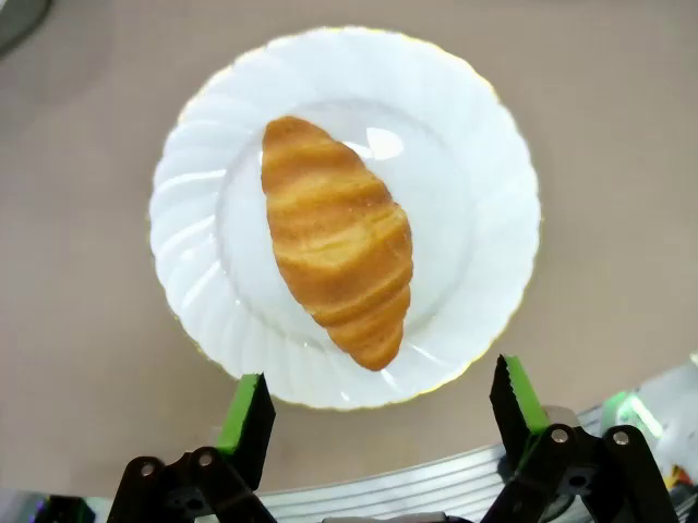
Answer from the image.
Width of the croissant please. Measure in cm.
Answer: 6.7 centimeters
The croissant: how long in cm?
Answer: 13.1 centimeters
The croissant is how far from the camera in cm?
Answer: 17.9 centimeters
